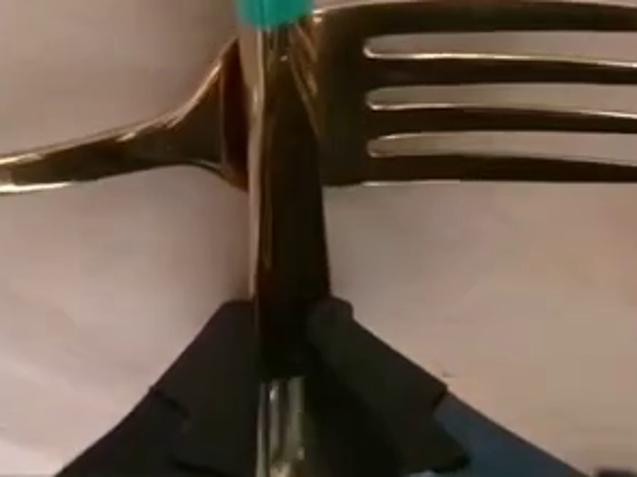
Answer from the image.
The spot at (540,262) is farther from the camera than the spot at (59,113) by 27 mm.
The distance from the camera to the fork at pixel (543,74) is 96 mm.
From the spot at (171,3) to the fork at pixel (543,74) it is 50 mm.
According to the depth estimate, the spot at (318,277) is 99 mm from the camera.
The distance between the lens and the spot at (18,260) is 86 mm.
